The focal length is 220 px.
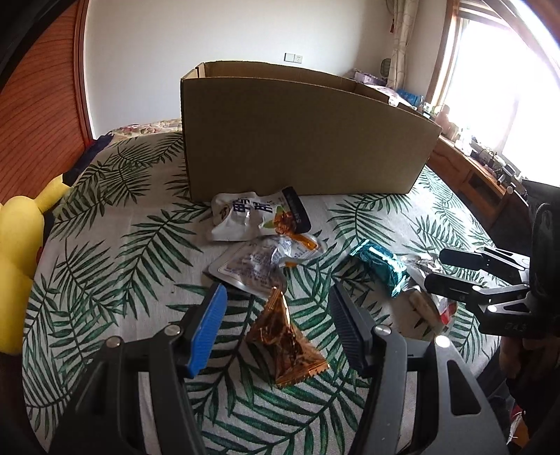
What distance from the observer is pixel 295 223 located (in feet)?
0.586

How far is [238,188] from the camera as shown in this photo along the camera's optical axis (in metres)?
0.204

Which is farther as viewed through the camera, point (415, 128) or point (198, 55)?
point (198, 55)

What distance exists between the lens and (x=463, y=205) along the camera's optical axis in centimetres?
31.8

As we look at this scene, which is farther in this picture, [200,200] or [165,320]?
[200,200]

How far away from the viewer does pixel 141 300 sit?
0.416ft

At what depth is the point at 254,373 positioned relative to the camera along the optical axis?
0.111 m

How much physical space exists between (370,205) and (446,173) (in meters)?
1.238

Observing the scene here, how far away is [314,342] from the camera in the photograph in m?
0.130

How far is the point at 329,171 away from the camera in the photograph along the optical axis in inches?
8.49

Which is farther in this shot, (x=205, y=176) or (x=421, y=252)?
(x=421, y=252)

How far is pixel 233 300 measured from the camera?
0.470 ft

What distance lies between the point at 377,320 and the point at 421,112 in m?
1.858

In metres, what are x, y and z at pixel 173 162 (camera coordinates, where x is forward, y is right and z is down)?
(0.249, -0.140, -0.093)

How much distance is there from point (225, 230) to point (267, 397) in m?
0.128

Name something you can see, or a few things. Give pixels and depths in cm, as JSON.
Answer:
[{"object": "leaf-print cloth", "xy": [140, 245], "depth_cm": 15.8}, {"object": "orange triangular packet", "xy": [285, 337], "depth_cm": 11.2}, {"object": "cardboard box", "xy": [298, 139], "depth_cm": 17.7}]

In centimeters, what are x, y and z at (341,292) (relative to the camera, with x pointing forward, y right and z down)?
(10.1, 3.1, 3.0)

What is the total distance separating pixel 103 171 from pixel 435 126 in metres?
0.448
